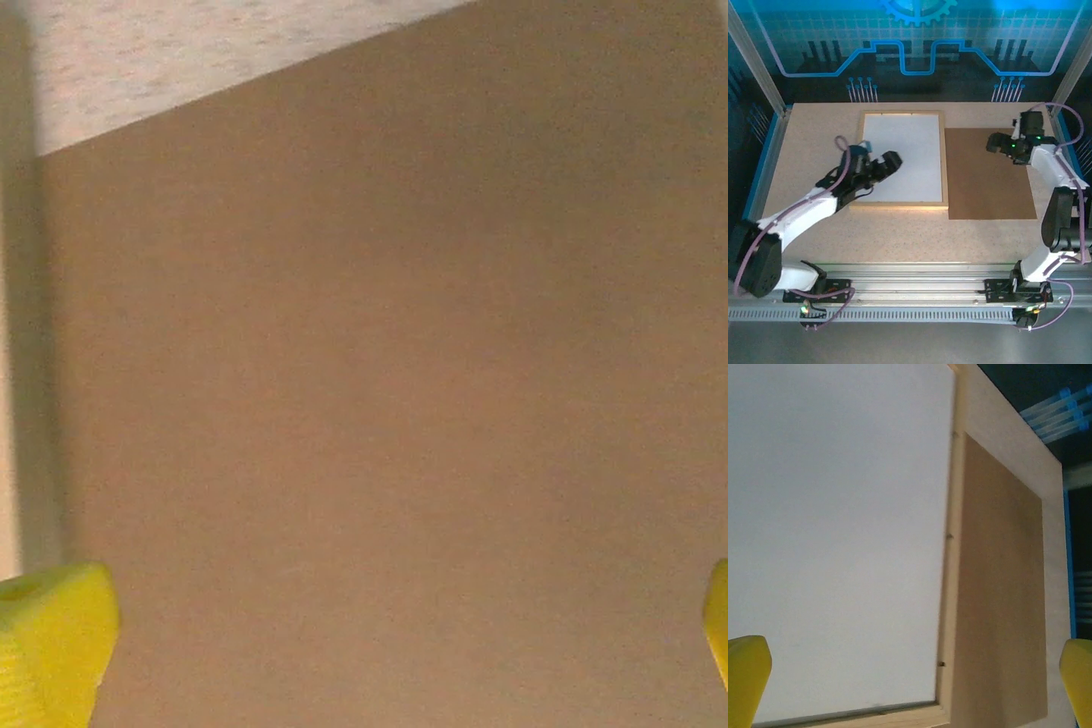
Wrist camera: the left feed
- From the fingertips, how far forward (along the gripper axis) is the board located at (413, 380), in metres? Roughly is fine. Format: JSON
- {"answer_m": 0.13}
